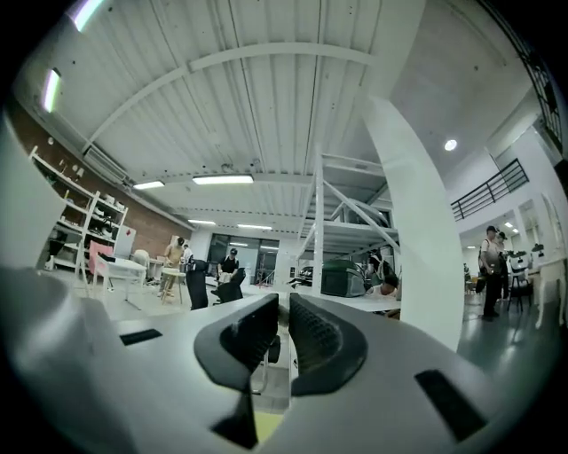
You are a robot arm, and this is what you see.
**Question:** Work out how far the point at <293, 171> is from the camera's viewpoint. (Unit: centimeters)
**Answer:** Roughly 235 centimeters

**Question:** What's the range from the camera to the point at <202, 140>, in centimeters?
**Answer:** Roughly 173 centimeters

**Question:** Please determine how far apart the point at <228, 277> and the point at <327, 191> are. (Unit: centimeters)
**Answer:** Roughly 290 centimeters

